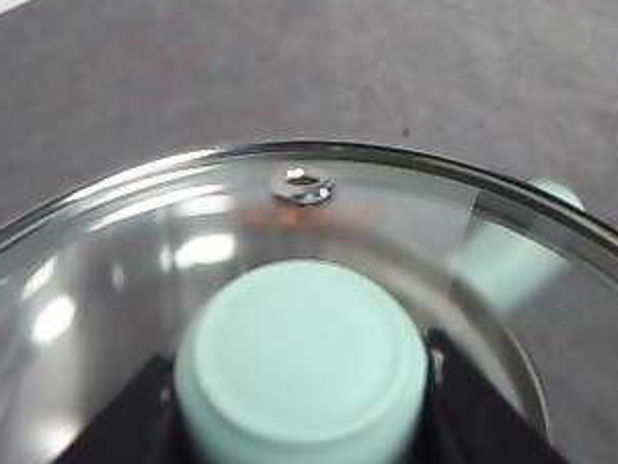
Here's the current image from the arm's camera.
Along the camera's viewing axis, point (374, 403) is 10.6 cm out.
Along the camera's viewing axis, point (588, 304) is 18.0 cm out.
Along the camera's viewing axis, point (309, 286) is 11.7 cm out.
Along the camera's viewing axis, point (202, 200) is 19.2 cm out.
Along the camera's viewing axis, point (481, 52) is 64.7 cm out.
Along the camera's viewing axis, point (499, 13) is 69.0 cm out.
